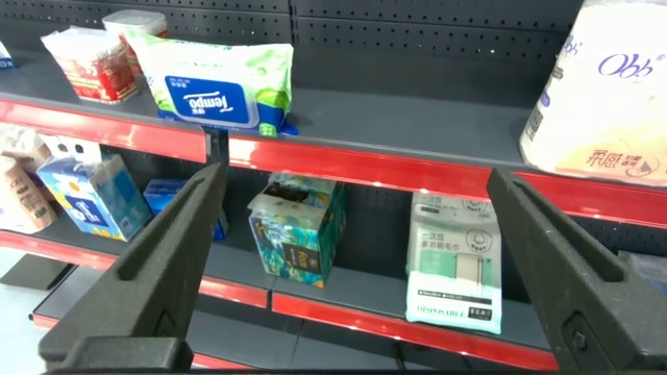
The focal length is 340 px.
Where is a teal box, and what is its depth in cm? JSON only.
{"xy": [297, 234], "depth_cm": 56.7}
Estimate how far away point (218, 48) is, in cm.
34.9
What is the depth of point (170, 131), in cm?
41.9
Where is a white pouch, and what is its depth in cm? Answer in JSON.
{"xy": [452, 259], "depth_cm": 62.9}
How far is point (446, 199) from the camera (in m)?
0.683
